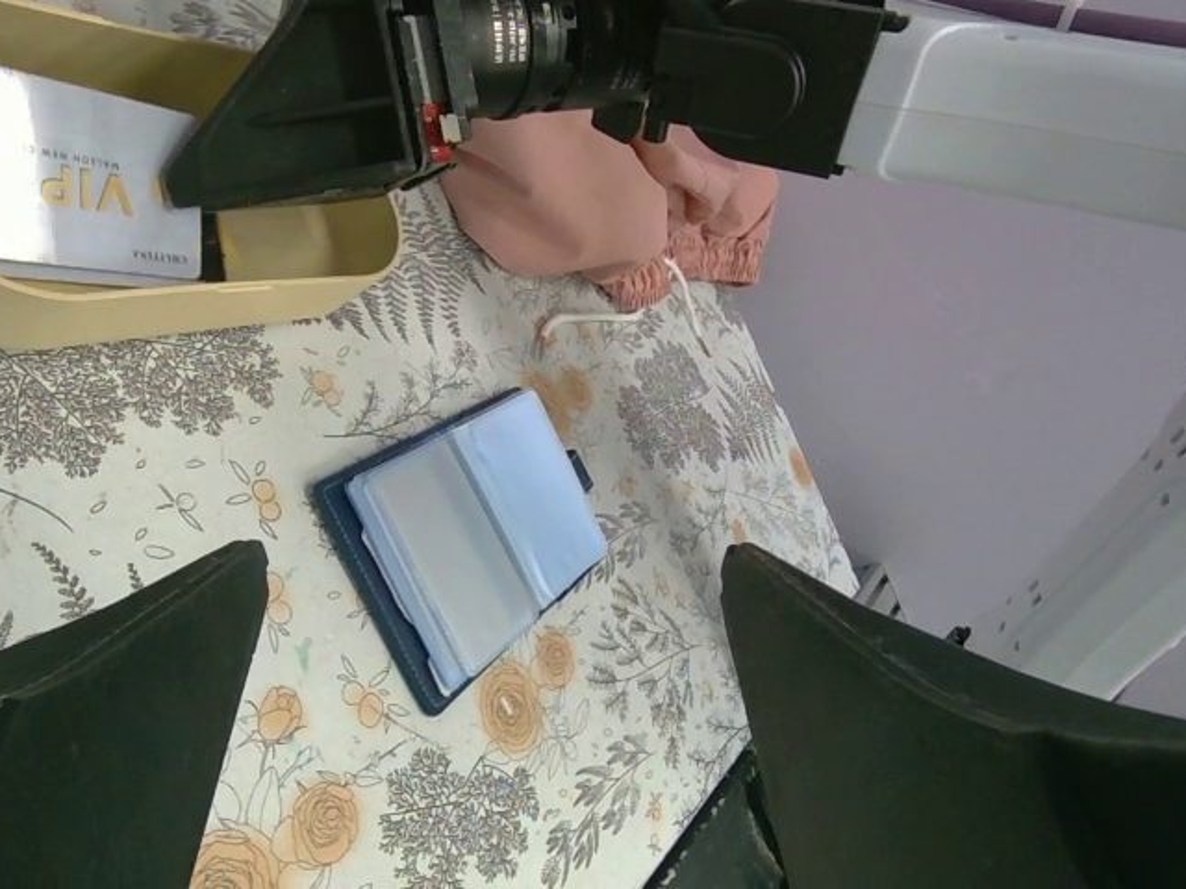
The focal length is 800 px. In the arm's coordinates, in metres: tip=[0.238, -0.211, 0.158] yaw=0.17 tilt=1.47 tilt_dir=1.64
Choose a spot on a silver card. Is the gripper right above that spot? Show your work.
Silver card: pixel (32, 167)
Going straight down, the gripper lands at: (143, 701)
Gap right in the picture ≈ -0.085 m
Gap up in the picture ≈ 0.132 m
Picture right, in the arm's axes = (cos(yaw), sin(yaw)) = (cos(0.17), sin(0.17)) = (0.986, 0.169)
Picture up, in the arm's axes = (-sin(yaw), cos(yaw)) = (-0.169, 0.986)
Move = gap right * picture right + gap up * picture up = -0.085 * (0.986, 0.169) + 0.132 * (-0.169, 0.986) = (-0.106, 0.116) m
Goal = tip + move = (0.238, -0.211) + (-0.106, 0.116) = (0.132, -0.095) m
Distance to move = sqrt((-0.106)^2 + 0.116^2) = 0.157 m
Lined up (within 0.02 m)? 0.157 >= 0.02, so no
